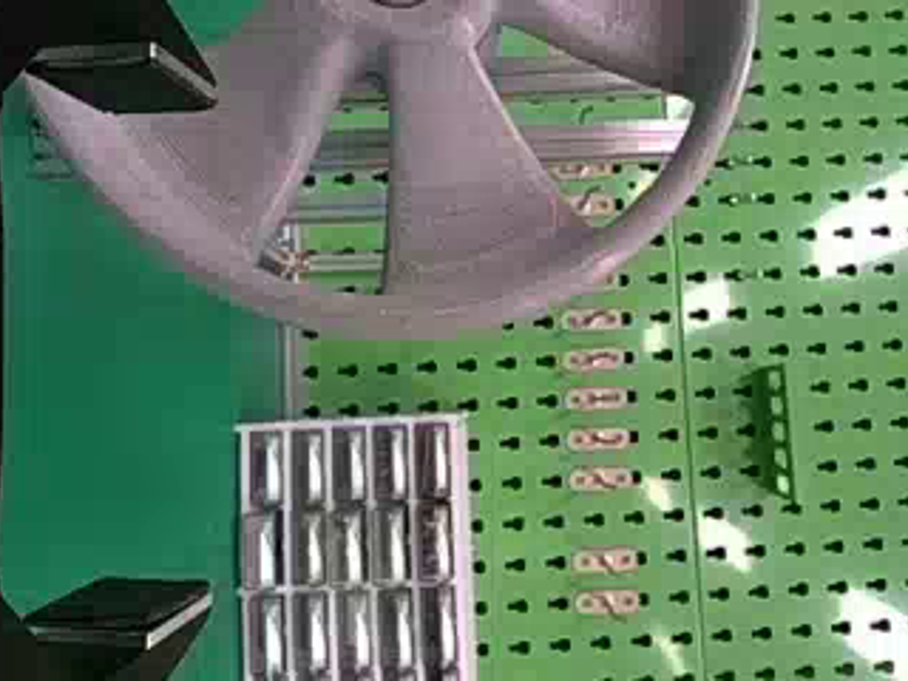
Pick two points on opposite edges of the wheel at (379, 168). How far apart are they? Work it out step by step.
Real size ~ 22.9 cm
Edge pixels: (78, 168), (707, 168)
Size in pixels = 707 - 78 = 629 px
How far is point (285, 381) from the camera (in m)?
0.75
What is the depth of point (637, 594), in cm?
74.7
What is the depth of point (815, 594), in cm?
74.8
